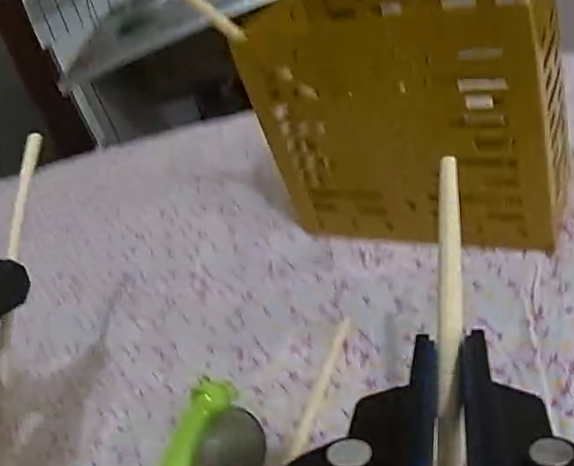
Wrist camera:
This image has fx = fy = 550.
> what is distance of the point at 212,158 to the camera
Somewhere near 0.445 m.
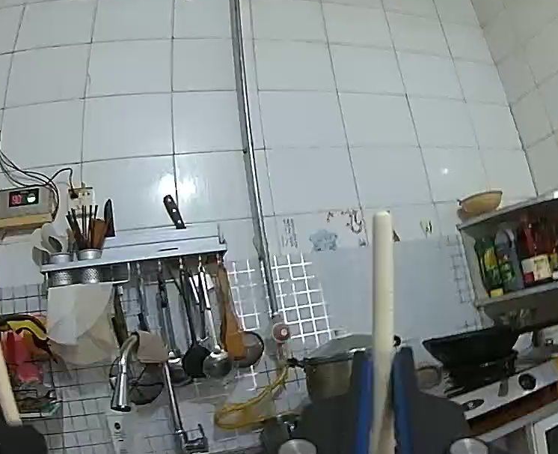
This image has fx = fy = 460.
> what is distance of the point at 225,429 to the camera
Somewhere near 1.277 m.
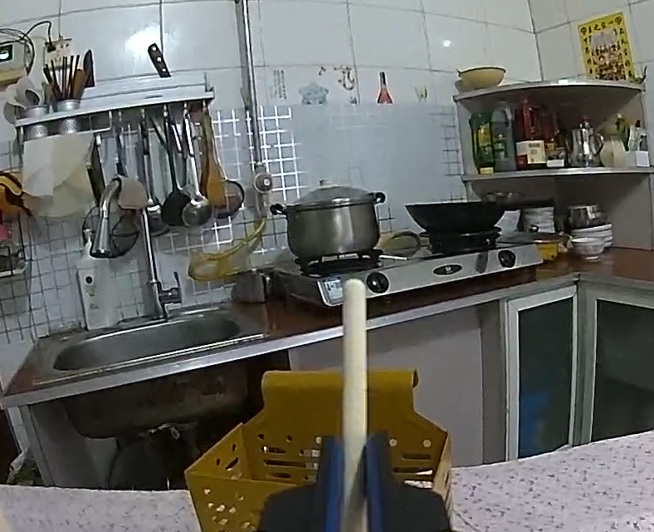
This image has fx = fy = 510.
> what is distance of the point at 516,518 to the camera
Somewhere near 0.365 m.
